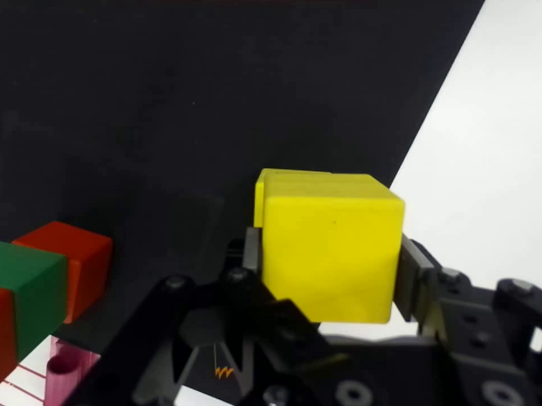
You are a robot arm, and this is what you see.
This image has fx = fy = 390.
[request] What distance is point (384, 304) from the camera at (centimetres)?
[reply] 15.5 cm
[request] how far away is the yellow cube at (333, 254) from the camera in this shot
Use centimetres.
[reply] 14.8 cm
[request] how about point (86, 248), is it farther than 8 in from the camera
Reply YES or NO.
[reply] YES
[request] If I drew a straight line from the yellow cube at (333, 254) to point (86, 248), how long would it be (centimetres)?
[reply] 19.4 cm
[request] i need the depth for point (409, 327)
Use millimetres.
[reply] 301 mm
